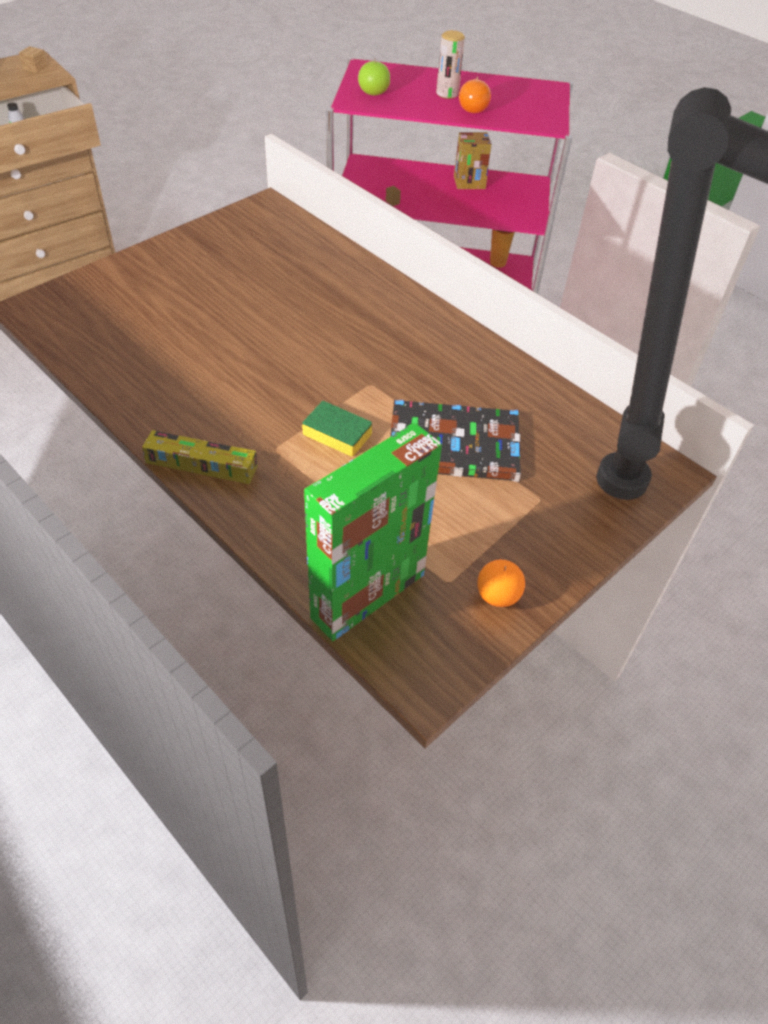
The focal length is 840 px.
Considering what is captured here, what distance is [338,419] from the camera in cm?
154.7

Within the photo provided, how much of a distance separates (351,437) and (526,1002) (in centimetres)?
117.2

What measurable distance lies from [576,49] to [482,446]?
4027mm

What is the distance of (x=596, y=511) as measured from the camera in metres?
1.476

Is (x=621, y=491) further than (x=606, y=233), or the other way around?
(x=606, y=233)

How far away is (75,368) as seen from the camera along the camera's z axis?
5.426 feet

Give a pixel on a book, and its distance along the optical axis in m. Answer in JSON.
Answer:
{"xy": [467, 437], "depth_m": 1.549}

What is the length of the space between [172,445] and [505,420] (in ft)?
2.011

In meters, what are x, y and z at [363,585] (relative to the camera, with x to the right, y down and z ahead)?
(-0.030, 0.108, 1.238)

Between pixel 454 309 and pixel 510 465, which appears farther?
pixel 454 309

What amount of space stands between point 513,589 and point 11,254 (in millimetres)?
2299

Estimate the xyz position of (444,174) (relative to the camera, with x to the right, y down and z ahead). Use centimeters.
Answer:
(16.2, -90.4, 224.7)

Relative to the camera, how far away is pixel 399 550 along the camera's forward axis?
124.9cm

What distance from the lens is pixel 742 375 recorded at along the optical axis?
2.923 m

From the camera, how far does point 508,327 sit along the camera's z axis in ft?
5.732

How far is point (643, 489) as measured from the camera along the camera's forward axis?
58.39 inches

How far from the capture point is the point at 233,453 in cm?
147.2

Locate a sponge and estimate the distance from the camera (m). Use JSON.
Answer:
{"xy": [337, 428], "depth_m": 1.532}

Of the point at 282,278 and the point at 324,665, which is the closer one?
the point at 282,278
